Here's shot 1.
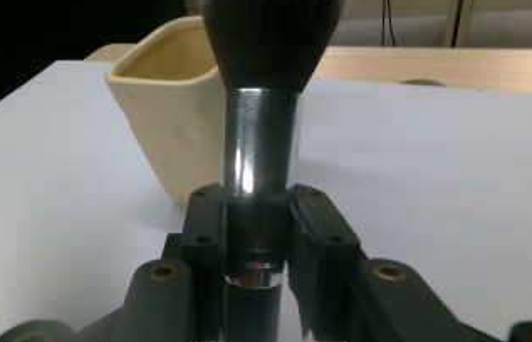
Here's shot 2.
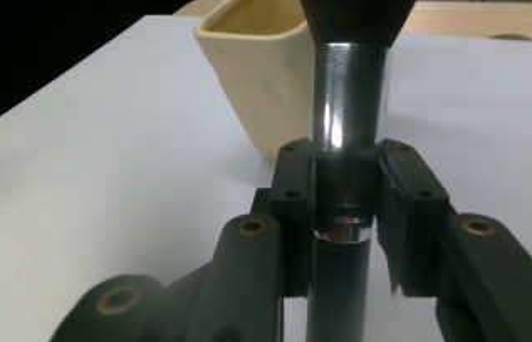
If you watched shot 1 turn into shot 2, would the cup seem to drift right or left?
Right
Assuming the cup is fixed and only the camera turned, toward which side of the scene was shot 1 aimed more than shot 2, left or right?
Right
